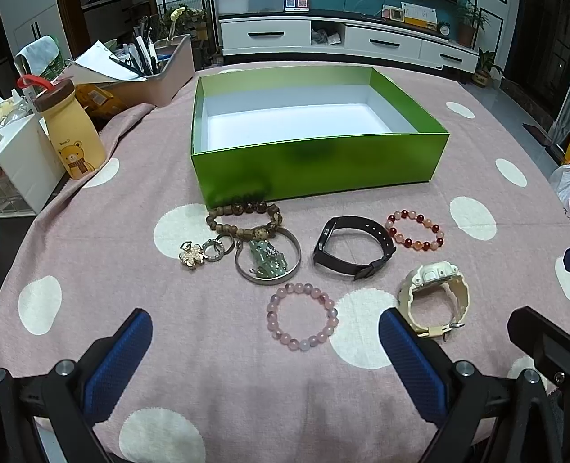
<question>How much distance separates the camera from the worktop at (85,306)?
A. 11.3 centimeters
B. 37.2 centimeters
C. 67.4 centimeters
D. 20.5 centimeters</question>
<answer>D.</answer>
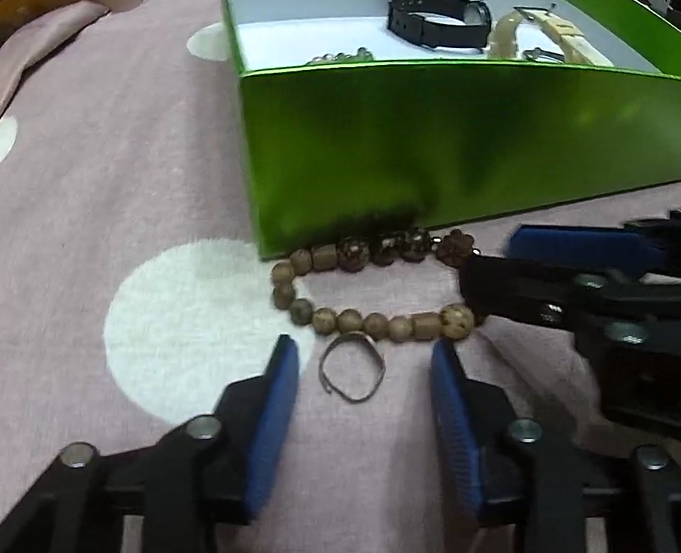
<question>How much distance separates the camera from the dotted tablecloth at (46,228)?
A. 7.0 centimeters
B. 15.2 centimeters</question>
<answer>B.</answer>
